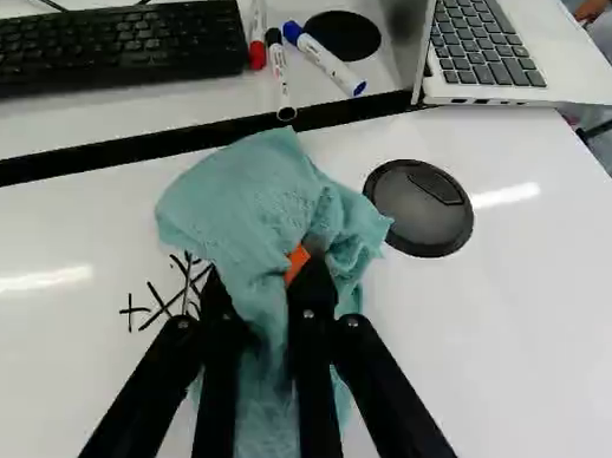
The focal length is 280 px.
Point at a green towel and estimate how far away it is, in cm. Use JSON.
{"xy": [247, 203], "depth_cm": 11.7}
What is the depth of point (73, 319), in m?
0.198
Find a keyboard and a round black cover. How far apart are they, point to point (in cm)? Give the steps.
Keyboard: at (481, 50), depth ≈ 29.5 cm
Round black cover: at (412, 191), depth ≈ 23.9 cm
Difference across the image ≈ 18.5 cm
Depth difference = 29.5 − 23.9 = 5.6 cm
Total distance = √(difference across the image² + depth difference²) = √(18.5² + 5.6²) = 19.3 cm
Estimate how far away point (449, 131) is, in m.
0.269
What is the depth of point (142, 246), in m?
0.221
